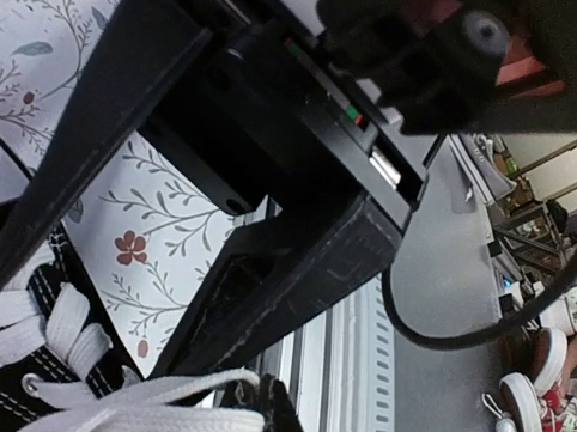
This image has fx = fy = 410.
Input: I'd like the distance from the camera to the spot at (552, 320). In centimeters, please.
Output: 76.5 cm.
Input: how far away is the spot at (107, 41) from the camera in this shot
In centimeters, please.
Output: 7.4 cm.
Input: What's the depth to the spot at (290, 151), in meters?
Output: 0.103 m.
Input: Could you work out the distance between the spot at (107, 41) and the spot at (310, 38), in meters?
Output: 0.052 m.
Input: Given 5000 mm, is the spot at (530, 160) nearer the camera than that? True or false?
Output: True.
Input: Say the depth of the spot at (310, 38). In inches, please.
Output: 4.0 in.
